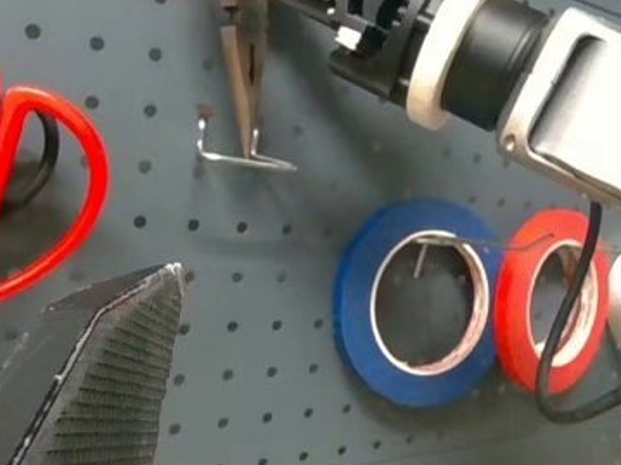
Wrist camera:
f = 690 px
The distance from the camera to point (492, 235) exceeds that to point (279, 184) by 6.0 centimeters.
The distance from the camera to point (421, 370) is 39.3 centimeters.
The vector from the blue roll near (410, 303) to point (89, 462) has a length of 32.7 centimeters.
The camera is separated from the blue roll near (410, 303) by 38.9 centimeters.
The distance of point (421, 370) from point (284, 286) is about 10.2 centimeters.
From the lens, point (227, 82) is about 32.1 centimeters away.
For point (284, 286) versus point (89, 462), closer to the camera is point (89, 462).
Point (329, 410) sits 38.5 centimeters from the camera.
